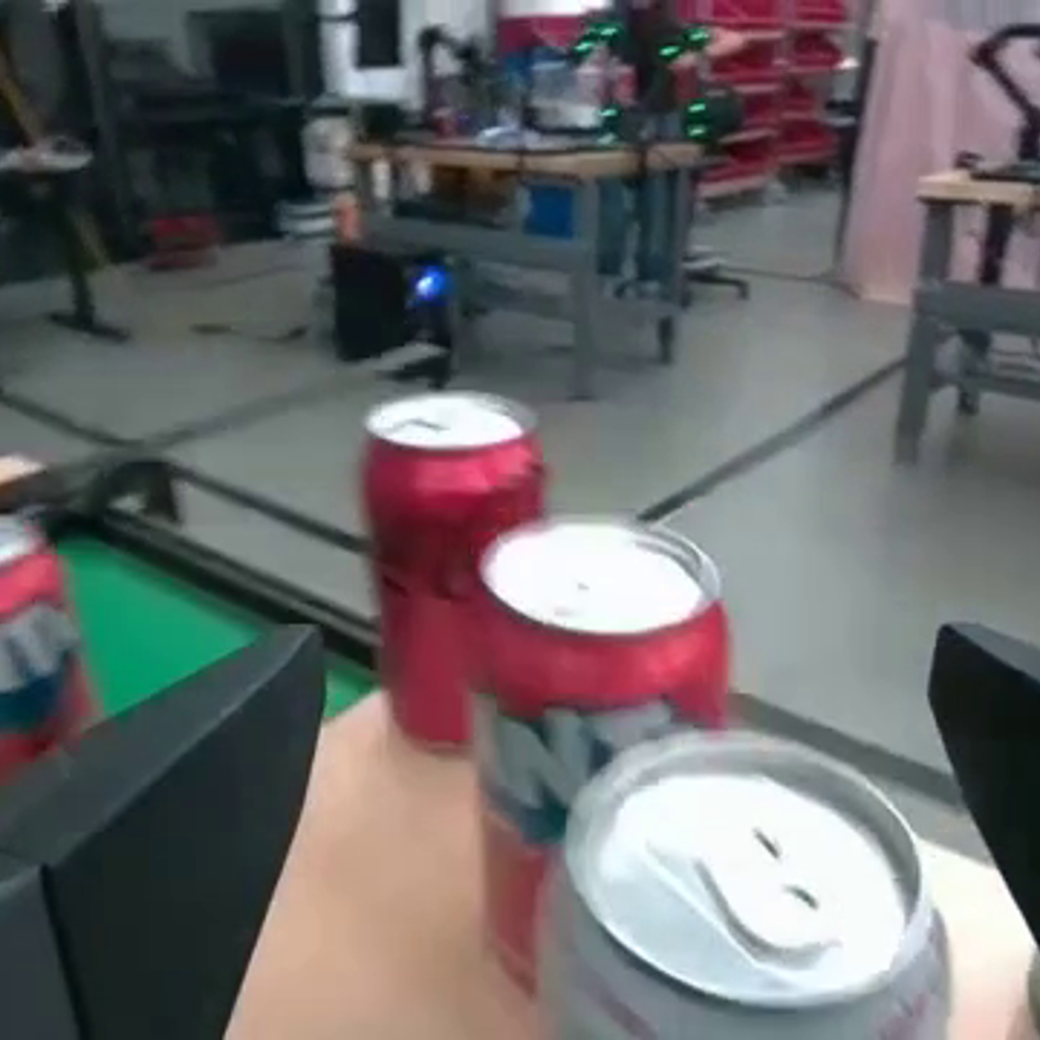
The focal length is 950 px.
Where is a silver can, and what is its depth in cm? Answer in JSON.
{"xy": [743, 925], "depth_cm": 13.5}
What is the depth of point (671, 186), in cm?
340.6
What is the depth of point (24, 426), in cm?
306.5
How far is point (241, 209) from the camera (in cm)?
487.6
